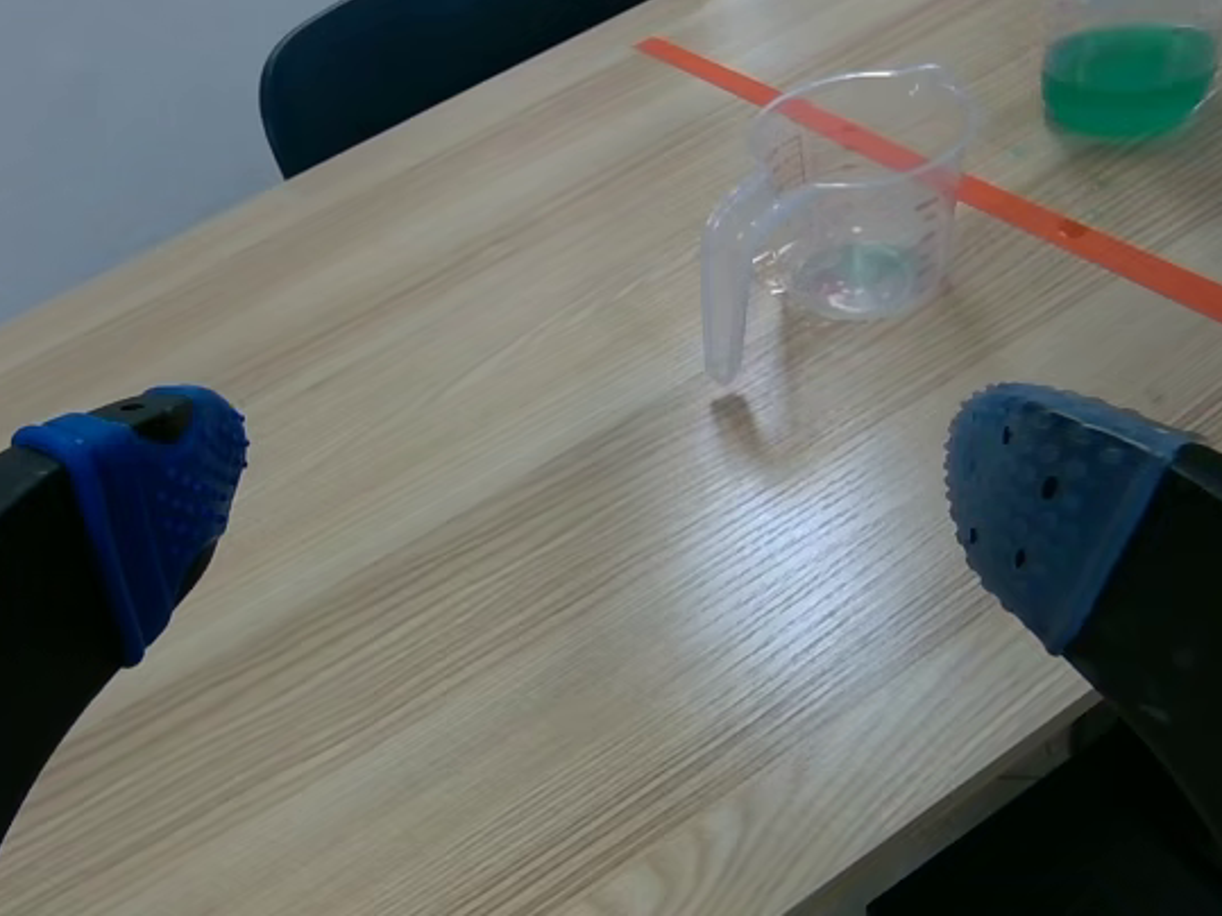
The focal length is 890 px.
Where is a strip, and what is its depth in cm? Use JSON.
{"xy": [1125, 259], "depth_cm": 39.4}
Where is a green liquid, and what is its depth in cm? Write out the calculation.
Location: (1116, 82)
Edges: (1130, 26), (1130, 137)
Size in pixels = 137 - 26 = 111 px
True size ≈ 5.6 cm
Depth = focal length * true size / size in pixels = 890 * 5.6 / 111 = 44.9 cm
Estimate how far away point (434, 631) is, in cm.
35.8
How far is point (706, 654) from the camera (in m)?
0.32
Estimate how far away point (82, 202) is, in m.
0.86
